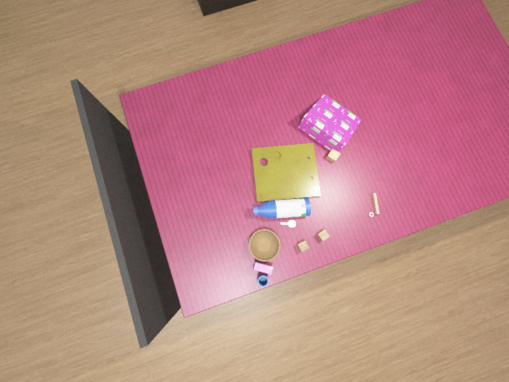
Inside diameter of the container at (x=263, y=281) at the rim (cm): 2.4
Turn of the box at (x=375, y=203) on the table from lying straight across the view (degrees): 85
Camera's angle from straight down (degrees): 10
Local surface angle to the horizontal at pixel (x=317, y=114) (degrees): 29
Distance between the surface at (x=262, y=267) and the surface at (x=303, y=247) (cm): 14.0
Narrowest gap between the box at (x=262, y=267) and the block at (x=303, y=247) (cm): 9.7
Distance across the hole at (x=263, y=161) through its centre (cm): 2.6
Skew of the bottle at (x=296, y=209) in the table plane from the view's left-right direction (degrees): 5
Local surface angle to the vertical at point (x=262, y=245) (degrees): 89
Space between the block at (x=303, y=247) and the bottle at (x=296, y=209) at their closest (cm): 7.2
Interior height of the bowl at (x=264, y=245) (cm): 2.6
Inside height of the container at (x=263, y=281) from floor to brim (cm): 3.8
